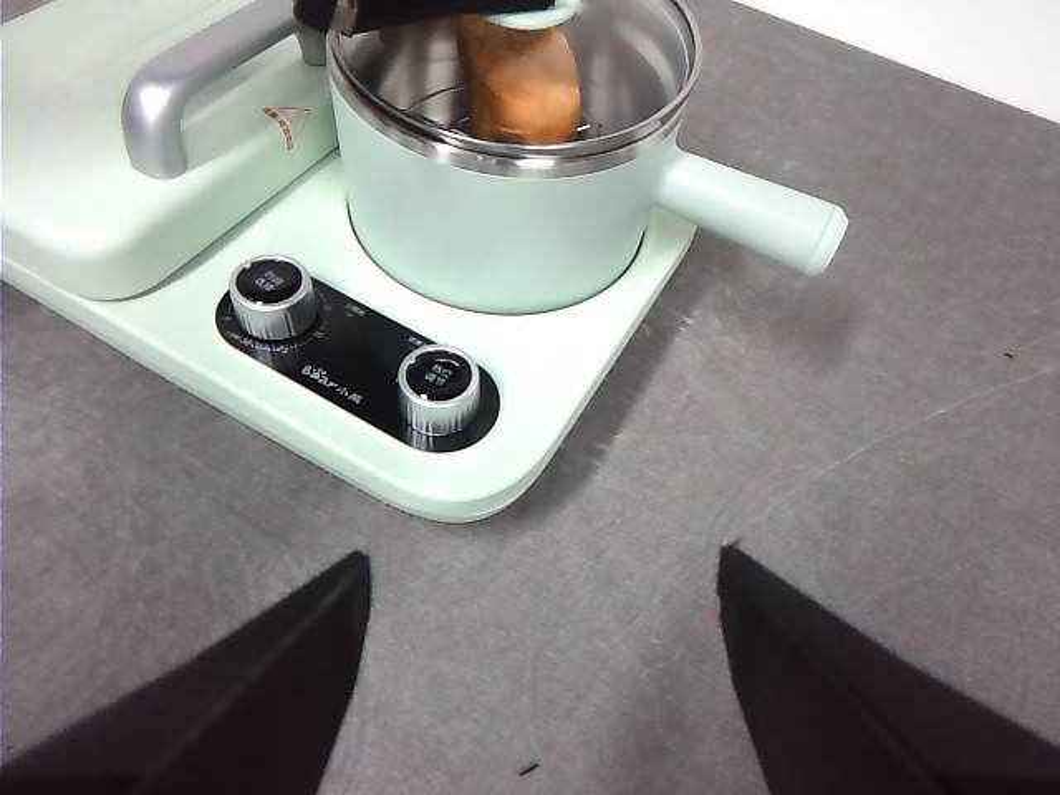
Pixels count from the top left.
### What's the actual width across the pot handle at <785, 224>? Tell me briefly.
That'd be about 28 mm.

### how long is the pot handle at <785, 224>
Tell me briefly.
About 80 mm.

### I'd like to know the distance between the pot handle at <785, 224> and the chrome handle at <168, 81>. Tell me briefly.
Close to 259 mm.

